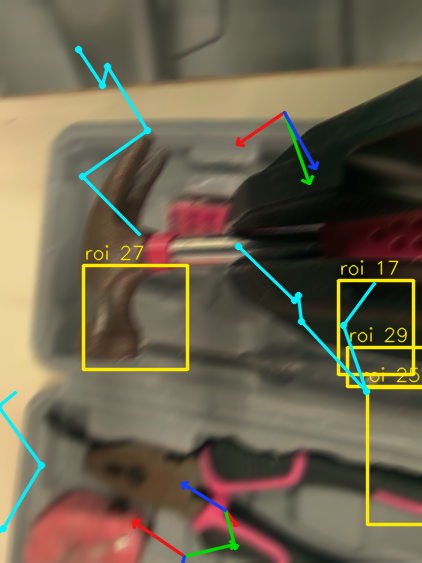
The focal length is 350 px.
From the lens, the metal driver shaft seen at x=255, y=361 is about 15 cm away.
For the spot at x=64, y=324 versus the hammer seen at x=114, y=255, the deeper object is the spot at x=64, y=324.
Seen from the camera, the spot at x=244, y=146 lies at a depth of 15 cm.
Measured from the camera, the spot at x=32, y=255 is 19 cm away.
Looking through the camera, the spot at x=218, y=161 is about 15 cm away.
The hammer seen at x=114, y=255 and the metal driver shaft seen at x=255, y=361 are 8 cm apart.
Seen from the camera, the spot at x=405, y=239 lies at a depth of 8 cm.
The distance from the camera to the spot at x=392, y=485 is 13 cm.
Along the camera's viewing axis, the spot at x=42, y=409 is 17 cm out.
